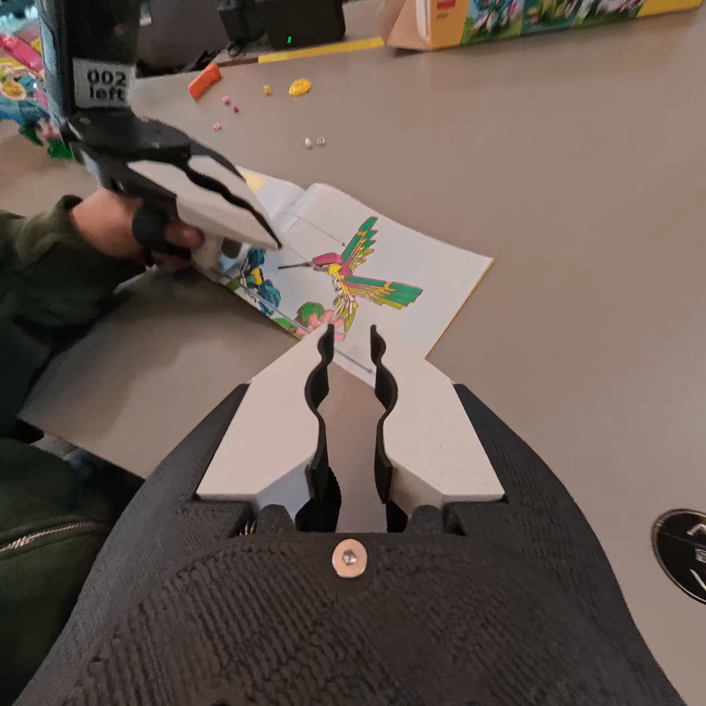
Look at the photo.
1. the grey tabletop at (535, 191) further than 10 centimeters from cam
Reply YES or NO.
YES
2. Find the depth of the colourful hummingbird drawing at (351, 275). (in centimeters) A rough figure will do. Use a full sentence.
The distance between the lens and the colourful hummingbird drawing at (351, 275) is 24 centimeters.
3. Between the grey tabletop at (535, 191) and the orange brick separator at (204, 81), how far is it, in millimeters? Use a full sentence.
A straight line from the orange brick separator at (204, 81) to the grey tabletop at (535, 191) would be 533 millimeters long.
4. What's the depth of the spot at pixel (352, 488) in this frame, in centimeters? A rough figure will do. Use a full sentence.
Relative to the camera, the spot at pixel (352, 488) sits at a depth of 17 centimeters.
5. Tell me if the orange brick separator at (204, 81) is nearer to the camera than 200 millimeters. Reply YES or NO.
NO
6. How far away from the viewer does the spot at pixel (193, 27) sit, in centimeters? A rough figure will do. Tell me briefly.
The depth of the spot at pixel (193, 27) is 56 centimeters.
